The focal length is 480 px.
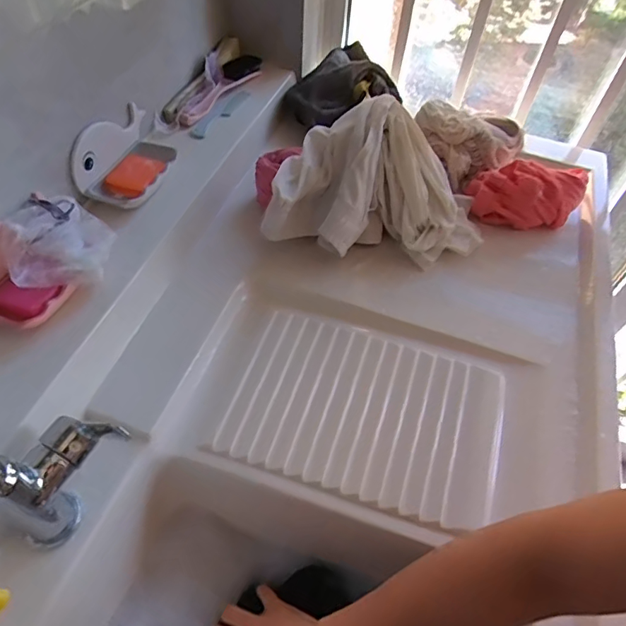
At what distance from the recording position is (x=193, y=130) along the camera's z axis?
29.30 inches

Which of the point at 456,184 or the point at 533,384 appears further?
the point at 456,184

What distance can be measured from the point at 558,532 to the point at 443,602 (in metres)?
0.11

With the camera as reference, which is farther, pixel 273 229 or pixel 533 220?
pixel 533 220

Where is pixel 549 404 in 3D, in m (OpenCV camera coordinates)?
(0.271, 0.105, 0.554)

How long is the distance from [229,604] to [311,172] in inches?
19.90

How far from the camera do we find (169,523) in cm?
55.9

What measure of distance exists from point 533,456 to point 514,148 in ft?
1.56

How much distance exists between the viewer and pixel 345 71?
851 mm

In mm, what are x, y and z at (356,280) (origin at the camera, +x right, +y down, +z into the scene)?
(58, -44, 643)

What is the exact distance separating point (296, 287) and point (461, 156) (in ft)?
1.05

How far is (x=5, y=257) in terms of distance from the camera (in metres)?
0.51

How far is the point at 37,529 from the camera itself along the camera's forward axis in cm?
43.0

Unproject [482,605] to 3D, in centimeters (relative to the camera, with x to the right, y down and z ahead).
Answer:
(12.7, 21.8, 36.0)

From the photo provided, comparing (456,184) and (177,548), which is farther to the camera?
(456,184)

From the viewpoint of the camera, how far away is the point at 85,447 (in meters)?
0.43

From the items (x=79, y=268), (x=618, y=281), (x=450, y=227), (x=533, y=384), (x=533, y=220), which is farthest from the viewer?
(x=618, y=281)

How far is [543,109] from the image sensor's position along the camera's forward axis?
3.154 feet

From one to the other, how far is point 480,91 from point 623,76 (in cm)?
26.2

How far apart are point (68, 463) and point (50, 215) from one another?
0.28m

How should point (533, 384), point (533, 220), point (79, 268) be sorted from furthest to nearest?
point (533, 220)
point (533, 384)
point (79, 268)

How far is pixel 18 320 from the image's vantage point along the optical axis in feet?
1.62

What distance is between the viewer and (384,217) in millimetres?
653
